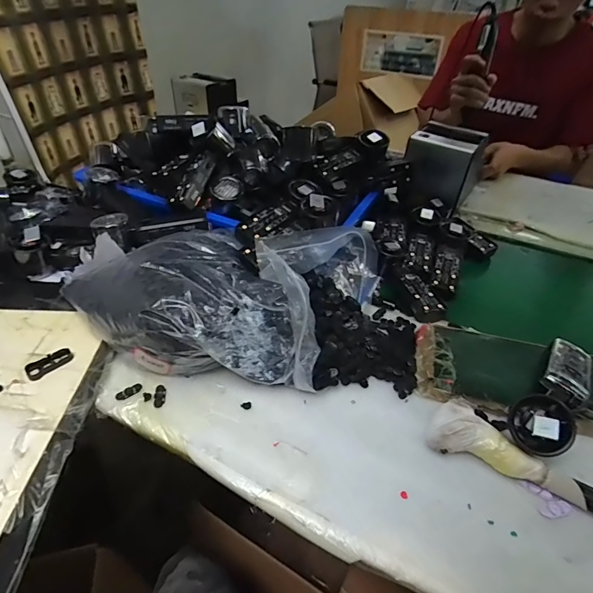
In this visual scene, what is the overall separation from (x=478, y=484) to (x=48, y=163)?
0.989 meters

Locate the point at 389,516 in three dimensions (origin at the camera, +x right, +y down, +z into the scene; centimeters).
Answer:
(8.8, 20.8, 37.1)

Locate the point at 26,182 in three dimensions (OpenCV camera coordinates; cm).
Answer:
(-54.6, -23.1, 79.4)

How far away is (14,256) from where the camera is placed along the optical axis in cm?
58.3

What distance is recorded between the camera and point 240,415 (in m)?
0.446

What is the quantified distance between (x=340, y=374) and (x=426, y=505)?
16.6 cm

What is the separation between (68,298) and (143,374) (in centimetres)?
17.7

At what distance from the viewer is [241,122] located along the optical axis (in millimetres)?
733

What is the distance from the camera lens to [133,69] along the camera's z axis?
0.997 meters

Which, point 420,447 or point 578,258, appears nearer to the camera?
point 420,447

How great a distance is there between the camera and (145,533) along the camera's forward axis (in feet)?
3.261

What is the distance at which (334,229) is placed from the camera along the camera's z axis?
22.41 inches

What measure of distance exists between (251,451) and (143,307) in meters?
0.198

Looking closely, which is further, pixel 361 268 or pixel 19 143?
pixel 19 143

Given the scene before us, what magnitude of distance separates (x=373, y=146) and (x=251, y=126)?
229mm

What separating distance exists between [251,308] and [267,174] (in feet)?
1.098

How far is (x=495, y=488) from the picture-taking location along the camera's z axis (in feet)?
1.282

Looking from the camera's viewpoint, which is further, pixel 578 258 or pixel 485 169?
pixel 485 169

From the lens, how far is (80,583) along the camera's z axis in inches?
35.08

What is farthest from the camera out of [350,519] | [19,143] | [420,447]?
[19,143]

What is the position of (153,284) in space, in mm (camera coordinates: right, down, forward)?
(-169, -14, 465)

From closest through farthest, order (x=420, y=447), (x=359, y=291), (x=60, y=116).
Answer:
(x=420, y=447) < (x=359, y=291) < (x=60, y=116)

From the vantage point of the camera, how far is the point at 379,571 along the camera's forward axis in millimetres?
339
